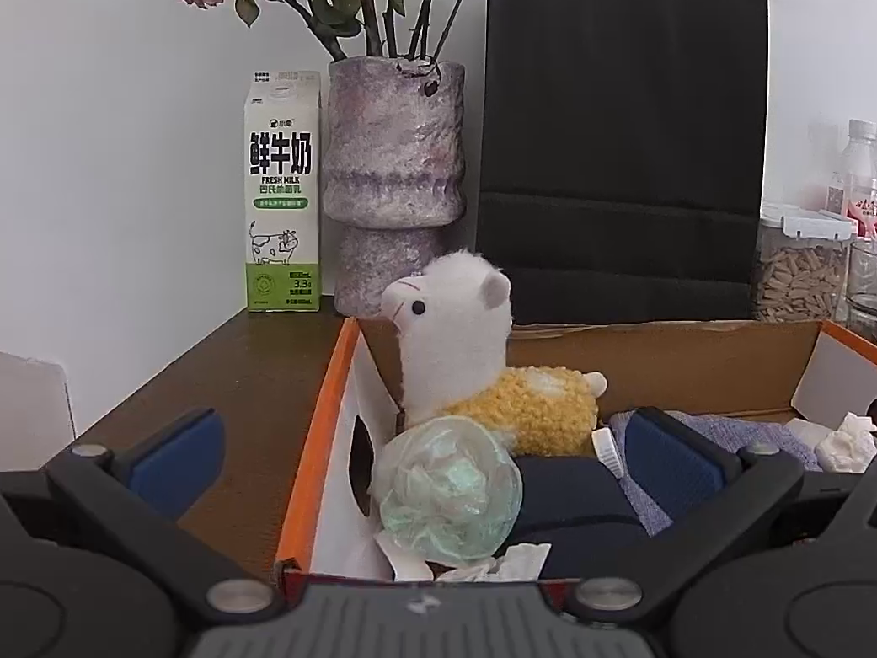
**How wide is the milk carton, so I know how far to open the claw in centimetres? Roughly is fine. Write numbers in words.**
seven centimetres

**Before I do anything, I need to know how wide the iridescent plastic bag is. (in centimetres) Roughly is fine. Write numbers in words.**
six centimetres

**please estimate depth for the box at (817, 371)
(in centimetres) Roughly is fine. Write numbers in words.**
thirty-seven centimetres

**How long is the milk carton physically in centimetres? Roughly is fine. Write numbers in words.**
twenty-three centimetres

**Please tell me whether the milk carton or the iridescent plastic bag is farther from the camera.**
the milk carton

